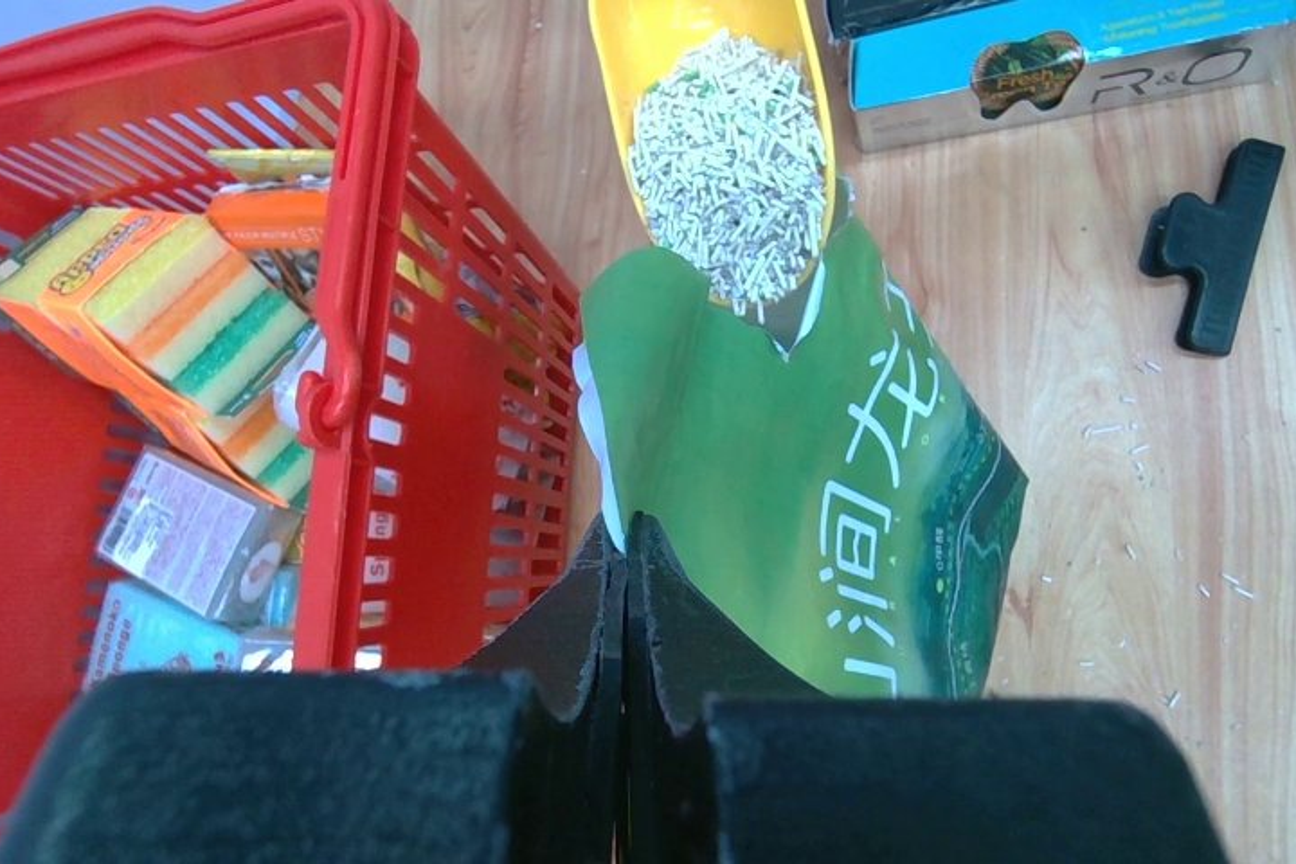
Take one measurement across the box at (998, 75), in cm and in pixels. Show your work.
True size ≈ 19.3 cm
Edge pixels: (850, 75), (1271, 75)
Size in pixels = 1271 - 850 = 421 px
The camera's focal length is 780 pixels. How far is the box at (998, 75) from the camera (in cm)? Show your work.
Depth = focal length · true size / size in pixels = 780 · 19.3 / 421 = 35.8 cm
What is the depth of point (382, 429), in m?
0.28
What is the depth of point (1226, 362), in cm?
35.7
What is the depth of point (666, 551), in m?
0.12
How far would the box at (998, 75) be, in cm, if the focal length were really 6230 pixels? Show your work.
Depth = focal length · true size / size in pixels = 6230 · 19.3 / 421 = 285.6 cm
